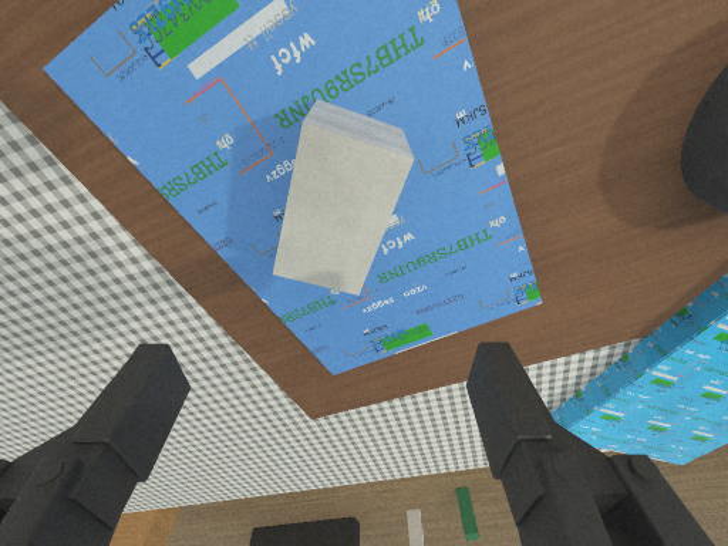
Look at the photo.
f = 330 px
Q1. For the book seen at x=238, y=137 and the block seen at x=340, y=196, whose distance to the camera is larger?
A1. The book sits farther back.

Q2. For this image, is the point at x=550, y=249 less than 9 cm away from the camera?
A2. no

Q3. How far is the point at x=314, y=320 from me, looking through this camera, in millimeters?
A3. Close to 224 mm.

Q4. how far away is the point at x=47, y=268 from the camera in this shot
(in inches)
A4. The camera is 8.4 in from the point at x=47, y=268.

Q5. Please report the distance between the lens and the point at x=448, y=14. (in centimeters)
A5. I'd say 12.7 cm.

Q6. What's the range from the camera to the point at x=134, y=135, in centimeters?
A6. It's roughly 15.3 cm from the lens.

